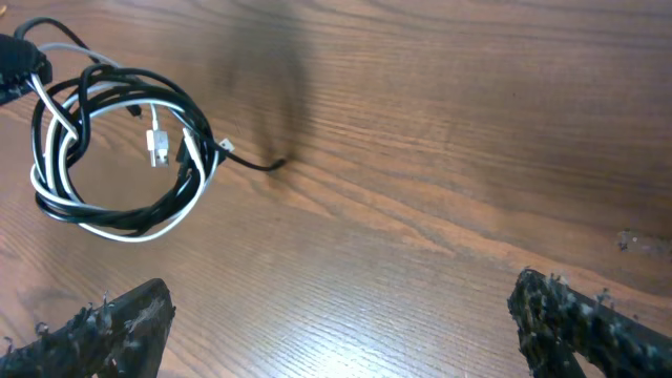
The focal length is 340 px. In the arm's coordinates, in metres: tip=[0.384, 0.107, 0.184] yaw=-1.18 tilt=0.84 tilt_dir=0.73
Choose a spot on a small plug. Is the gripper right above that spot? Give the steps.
Small plug: at (160, 152)
Going straight down, the gripper lands at: (420, 312)
Offset right in the image ~ -0.151 m
Offset up in the image ~ 0.102 m
Image right, in the arm's axes = (cos(yaw), sin(yaw)) = (cos(-1.18), sin(-1.18)) = (0.381, -0.925)
Image up, in the arm's axes = (-sin(yaw), cos(yaw)) = (0.925, 0.381)
Move = offset right * image right + offset up * image up = -0.151 * (0.381, -0.925) + 0.102 * (0.925, 0.381) = (0.037, 0.179) m
Goal = tip + move = (0.384, 0.107) + (0.037, 0.179) = (0.421, 0.286) m
Distance to move = sqrt(0.037**2 + 0.179**2) = 0.183 m
Lined up (within 0.02 m)? 0.183 >= 0.02, so no
